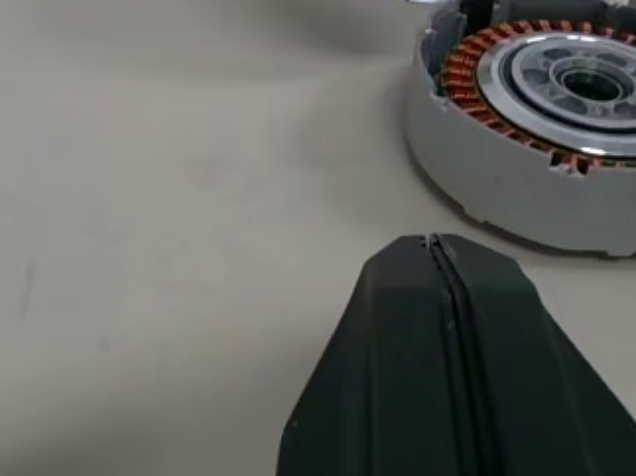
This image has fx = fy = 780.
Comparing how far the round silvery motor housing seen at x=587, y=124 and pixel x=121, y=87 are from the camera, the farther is pixel x=121, y=87.
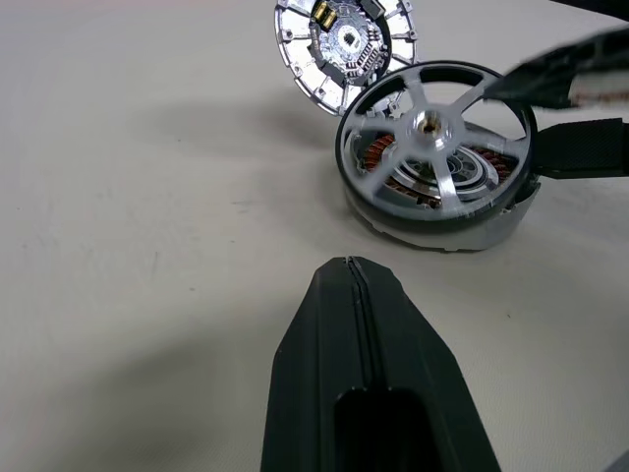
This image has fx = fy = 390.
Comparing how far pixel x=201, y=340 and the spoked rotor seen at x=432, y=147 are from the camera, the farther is the spoked rotor seen at x=432, y=147.
